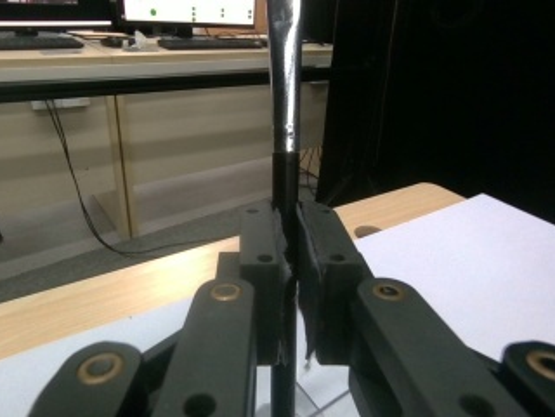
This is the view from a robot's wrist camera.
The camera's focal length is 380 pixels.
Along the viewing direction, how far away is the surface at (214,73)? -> 1.066 m
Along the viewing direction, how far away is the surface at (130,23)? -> 1.456 m
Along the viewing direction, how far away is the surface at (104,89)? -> 0.876 m
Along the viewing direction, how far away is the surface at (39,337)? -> 0.336 m
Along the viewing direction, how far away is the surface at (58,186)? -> 1.256 m
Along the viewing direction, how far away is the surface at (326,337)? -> 0.081 m
